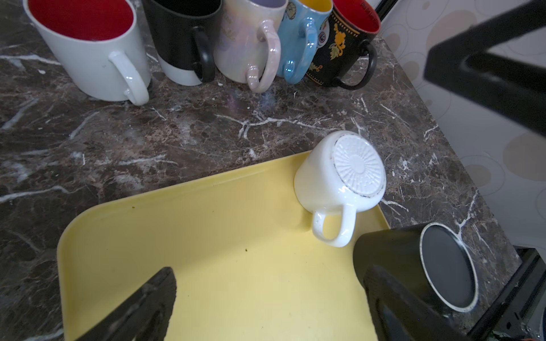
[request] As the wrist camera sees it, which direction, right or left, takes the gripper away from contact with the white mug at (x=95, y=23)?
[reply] right
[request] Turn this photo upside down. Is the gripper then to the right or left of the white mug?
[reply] left
